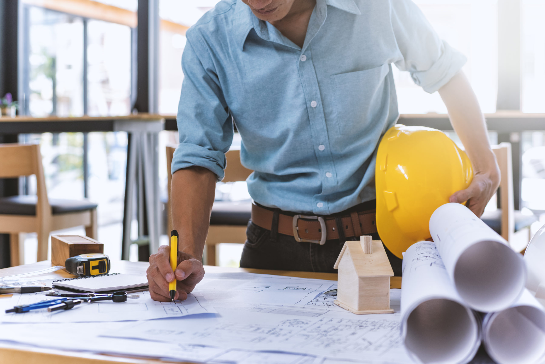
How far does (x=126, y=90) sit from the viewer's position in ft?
13.9

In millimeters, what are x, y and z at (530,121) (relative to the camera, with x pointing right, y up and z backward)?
(1387, 326, -2545)

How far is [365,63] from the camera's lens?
1.12 meters

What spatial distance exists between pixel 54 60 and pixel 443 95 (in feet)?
13.0

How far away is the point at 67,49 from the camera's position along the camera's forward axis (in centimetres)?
430

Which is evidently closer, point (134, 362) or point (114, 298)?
point (134, 362)

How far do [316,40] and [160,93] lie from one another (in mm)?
2702

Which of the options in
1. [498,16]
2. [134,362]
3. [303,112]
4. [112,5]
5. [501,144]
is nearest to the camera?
[134,362]

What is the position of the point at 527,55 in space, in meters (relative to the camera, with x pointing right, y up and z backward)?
(1.69, 0.84, -3.14)

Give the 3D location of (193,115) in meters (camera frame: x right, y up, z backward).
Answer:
(-0.18, 0.15, -1.09)

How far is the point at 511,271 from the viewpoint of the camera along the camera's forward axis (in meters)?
0.49

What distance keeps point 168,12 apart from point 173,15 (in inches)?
1.7

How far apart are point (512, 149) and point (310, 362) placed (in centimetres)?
281

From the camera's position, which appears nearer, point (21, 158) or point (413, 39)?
point (413, 39)

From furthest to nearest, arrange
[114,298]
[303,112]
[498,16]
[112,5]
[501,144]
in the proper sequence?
1. [112,5]
2. [498,16]
3. [501,144]
4. [303,112]
5. [114,298]

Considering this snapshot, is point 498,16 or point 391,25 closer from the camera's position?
point 391,25

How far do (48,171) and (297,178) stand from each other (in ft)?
12.5

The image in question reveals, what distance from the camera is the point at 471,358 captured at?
0.48 metres

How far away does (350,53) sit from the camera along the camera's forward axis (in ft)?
3.63

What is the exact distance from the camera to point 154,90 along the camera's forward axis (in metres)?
3.45

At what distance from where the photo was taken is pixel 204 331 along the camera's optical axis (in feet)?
1.95

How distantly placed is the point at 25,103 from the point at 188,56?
354 cm

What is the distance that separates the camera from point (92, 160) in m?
4.38
